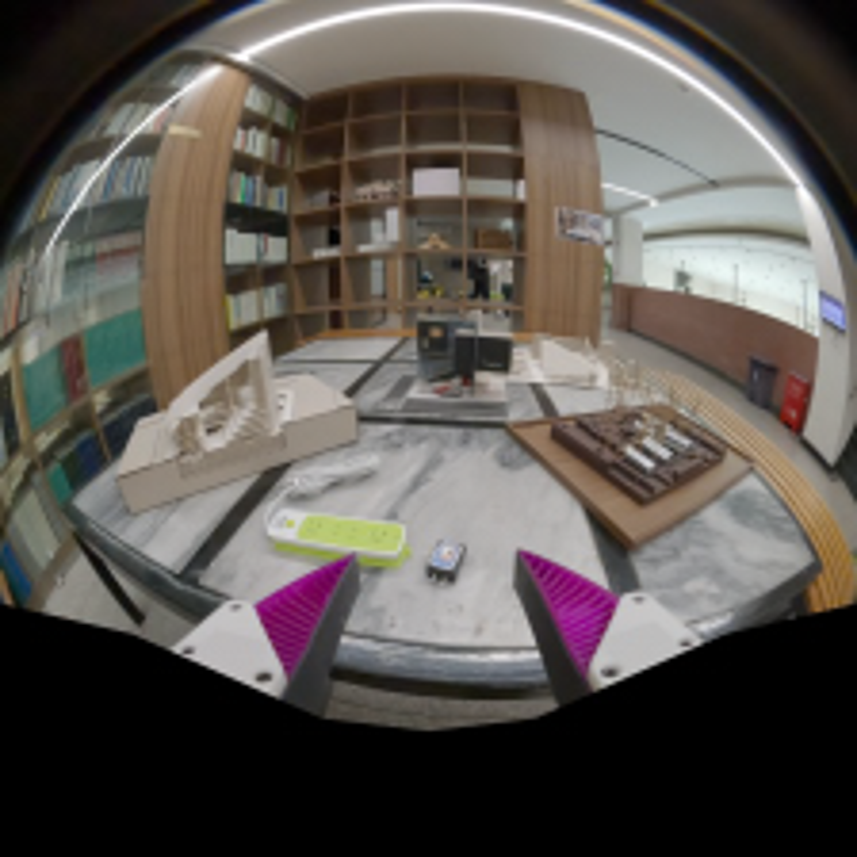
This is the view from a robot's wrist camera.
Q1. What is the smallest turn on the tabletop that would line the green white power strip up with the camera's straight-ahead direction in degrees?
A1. 83

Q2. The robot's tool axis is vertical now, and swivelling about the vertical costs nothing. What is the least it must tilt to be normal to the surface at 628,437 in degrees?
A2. 1

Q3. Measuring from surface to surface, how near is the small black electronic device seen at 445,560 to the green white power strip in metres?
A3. 0.031

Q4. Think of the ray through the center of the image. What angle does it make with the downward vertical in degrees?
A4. 65

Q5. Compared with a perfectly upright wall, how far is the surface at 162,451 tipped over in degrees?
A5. 88

